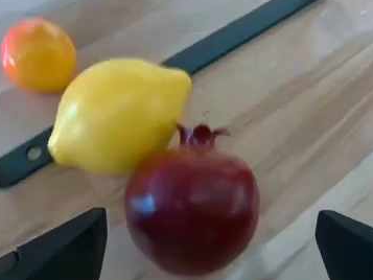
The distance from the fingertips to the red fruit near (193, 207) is 9 mm.
